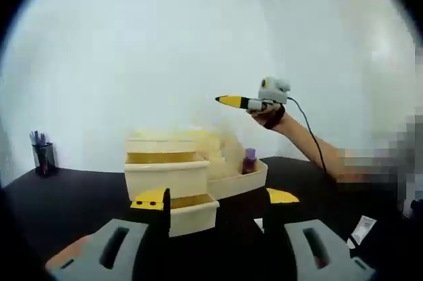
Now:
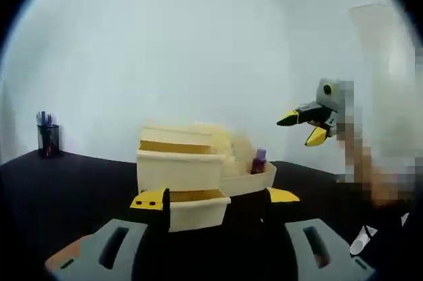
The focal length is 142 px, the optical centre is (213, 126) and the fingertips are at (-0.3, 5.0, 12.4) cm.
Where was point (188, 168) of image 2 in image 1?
[173, 176]
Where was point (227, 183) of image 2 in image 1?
[218, 186]
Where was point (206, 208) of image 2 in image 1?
[196, 213]
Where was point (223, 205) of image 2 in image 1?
[213, 209]
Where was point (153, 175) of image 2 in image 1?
[142, 187]
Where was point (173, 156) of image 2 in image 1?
[160, 166]
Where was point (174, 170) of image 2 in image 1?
[162, 180]
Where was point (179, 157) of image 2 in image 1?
[165, 166]
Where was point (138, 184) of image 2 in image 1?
[129, 196]
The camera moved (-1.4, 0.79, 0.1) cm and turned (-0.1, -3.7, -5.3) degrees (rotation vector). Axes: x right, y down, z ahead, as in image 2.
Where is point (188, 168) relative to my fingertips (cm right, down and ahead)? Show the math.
Same point in image 1: (173, 176)
Lens distortion: small
Without the rotation = (173, 176) rotated by (0.1, 3.7, 5.3) degrees = (178, 171)
Parallax in x = 178 - 188 = -10 px
Pixels from centre = 178 - 213 = -35 px
Depth = (focal length * move right - pixels from centre * move ahead) / parallax = (142 * (-1.4) - (-35) * 0.1) / (-10) = (-198.8 - (-3.5)) / (-10) = -195.3 / (-10) = 19.5 cm
Right of the camera ~ -3.7 cm
Down from the camera ~ 6.0 cm
Offset = (right, down, depth) - fingertips = (-3.7, 6.0, 19.5) - (-0.3, 5.0, 12.4) = (-3.4, 1.0, 7.1) cm
Between the fingers? no
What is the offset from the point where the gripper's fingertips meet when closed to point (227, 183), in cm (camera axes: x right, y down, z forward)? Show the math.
Same point in image 1: (218, 186)
Lens distortion: small
Without the rotation = (218, 186) rotated by (0.1, 3.7, 5.3) degrees = (222, 187)
Parallax in x = 222 - 227 = -5 px, too small to triangulate
Estimated depth ~ 29.1 cm
Right of the camera ~ 3.0 cm
Down from the camera ~ 12.5 cm
Offset = (right, down, depth) - fingertips = (3.0, 12.5, 29.1) - (-0.3, 5.0, 12.4) = (3.3, 7.5, 16.7) cm
Between the fingers? no
